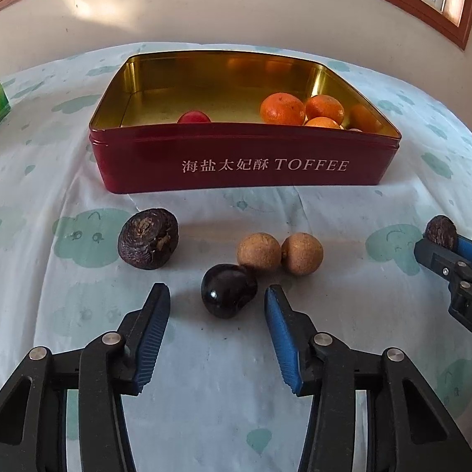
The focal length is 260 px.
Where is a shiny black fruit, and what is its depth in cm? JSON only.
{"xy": [227, 285], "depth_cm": 11.2}
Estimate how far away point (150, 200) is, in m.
0.17
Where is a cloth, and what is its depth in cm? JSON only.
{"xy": [1, 250], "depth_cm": 13.3}
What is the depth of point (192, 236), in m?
0.15
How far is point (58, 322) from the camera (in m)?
0.11
